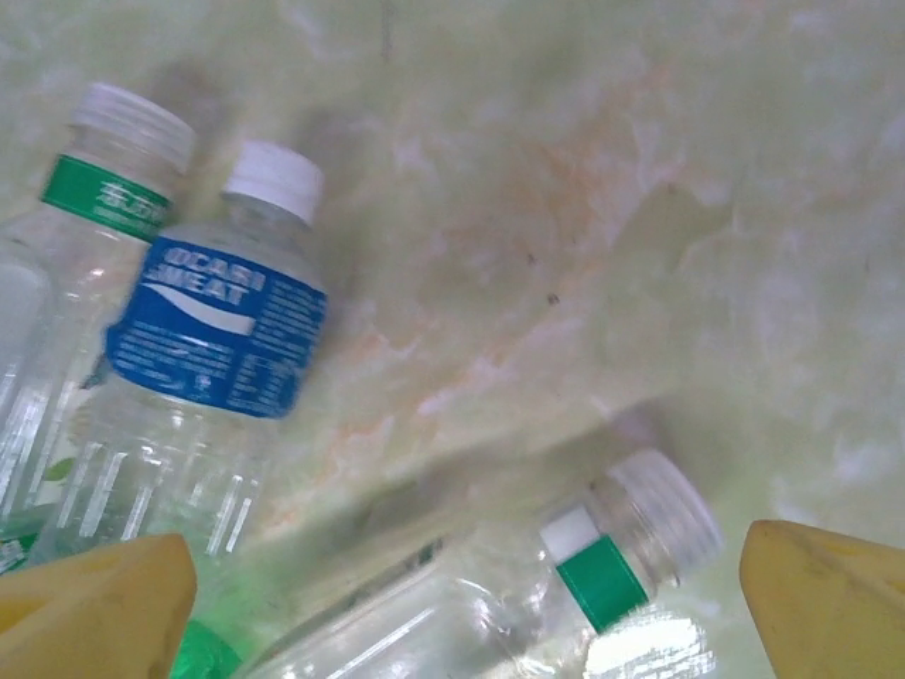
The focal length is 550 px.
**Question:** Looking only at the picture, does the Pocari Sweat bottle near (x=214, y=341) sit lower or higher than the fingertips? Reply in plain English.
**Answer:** In the picture, the Pocari Sweat bottle near (x=214, y=341) appears higher than the fingertips.

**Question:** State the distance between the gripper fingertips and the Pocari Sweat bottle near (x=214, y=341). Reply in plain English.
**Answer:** Straight-line range from the fingertips to the Pocari Sweat bottle near (x=214, y=341): 11.1 centimeters.

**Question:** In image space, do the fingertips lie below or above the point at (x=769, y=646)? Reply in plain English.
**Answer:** In the picture, the fingertips are above the point at (x=769, y=646).

